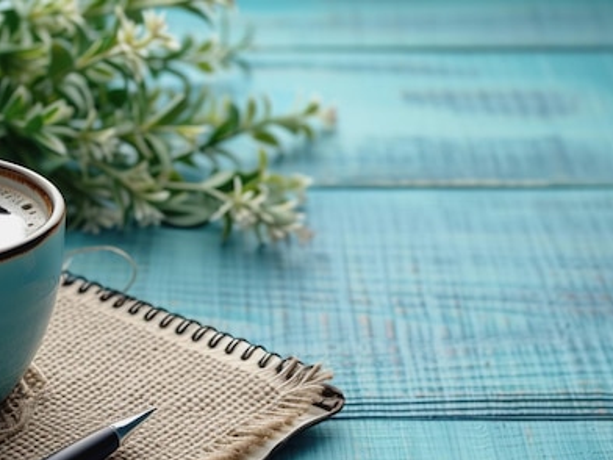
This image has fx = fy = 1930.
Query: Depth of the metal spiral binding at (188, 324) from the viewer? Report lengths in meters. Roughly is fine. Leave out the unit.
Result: 0.75
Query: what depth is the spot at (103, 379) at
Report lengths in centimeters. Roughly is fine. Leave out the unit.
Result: 71
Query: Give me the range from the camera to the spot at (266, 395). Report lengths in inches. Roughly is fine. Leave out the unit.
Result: 28
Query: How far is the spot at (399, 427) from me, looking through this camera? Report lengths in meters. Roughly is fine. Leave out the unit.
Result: 0.71
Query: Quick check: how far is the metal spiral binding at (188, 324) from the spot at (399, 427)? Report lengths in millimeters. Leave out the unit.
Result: 93
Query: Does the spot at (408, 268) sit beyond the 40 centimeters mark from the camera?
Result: Yes
